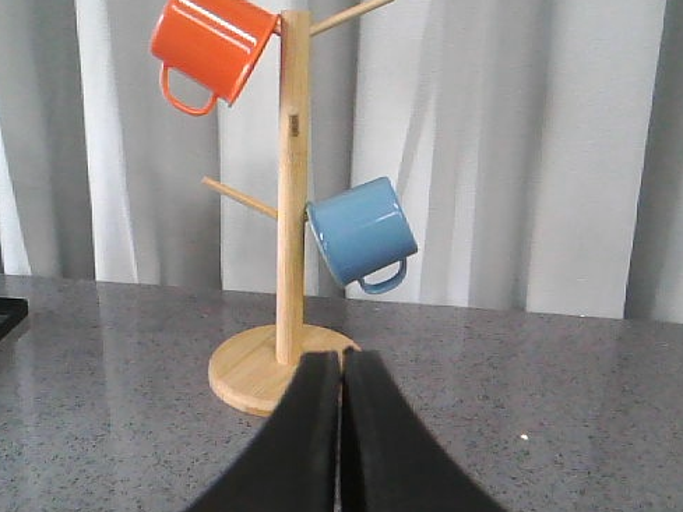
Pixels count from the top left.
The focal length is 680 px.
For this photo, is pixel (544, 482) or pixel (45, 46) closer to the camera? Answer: pixel (544, 482)
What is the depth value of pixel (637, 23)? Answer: roughly 56.7 centimetres
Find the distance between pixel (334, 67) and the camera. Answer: roughly 63.4 centimetres
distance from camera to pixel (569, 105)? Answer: roughly 60.4 centimetres
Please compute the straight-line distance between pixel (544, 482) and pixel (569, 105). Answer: roughly 32.6 centimetres
